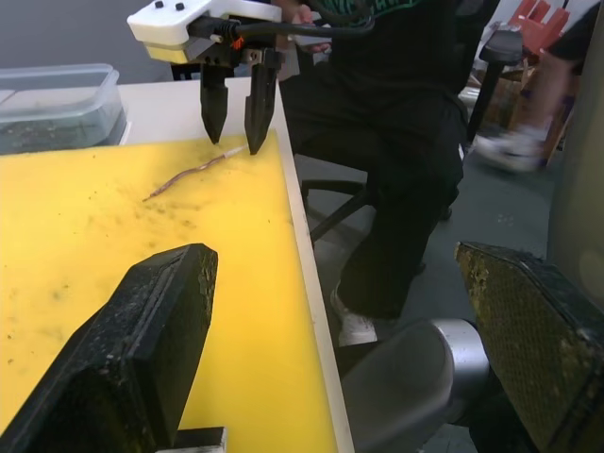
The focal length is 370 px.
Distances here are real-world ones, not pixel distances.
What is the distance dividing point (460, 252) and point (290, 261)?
0.15 m

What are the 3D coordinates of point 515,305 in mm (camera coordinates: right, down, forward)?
(43, 16, 74)

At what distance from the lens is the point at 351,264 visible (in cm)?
91.9

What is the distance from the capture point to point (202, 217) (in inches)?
10.95

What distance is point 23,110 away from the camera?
1.129ft

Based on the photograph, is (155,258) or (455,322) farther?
(455,322)

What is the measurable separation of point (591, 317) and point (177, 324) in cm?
7.1

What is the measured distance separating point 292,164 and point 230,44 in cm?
11.6

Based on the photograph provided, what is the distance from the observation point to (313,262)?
9.70 inches

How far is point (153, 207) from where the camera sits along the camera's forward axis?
0.29 meters

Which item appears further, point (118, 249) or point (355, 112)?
point (355, 112)

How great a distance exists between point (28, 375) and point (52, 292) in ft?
0.18

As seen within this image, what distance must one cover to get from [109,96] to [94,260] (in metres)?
0.24

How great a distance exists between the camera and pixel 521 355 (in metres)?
0.07

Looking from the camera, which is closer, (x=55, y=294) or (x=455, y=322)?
(x=55, y=294)

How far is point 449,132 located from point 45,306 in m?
0.87

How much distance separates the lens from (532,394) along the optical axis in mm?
68

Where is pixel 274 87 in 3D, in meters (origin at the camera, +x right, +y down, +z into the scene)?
(-0.022, -0.115, 0.311)

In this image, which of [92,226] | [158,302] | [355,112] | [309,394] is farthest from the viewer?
[355,112]

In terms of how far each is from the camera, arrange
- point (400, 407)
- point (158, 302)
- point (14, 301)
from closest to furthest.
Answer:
point (158, 302) → point (14, 301) → point (400, 407)

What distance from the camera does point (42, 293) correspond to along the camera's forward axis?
0.22 meters

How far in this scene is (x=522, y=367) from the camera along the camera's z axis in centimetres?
7.1

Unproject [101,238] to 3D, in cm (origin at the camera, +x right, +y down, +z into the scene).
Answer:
(-14.1, 1.0, 26.2)
